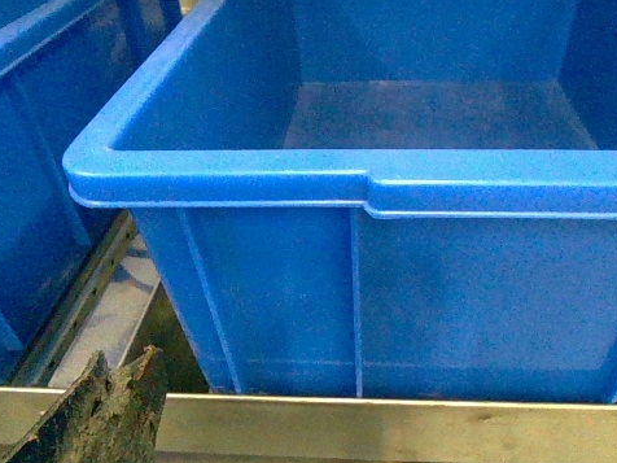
the empty blue box at 430,184 offset from gripper (L/R): 1.6 centimeters right
the empty blue box at 430,184 distance along gripper axis: 7.7 centimeters
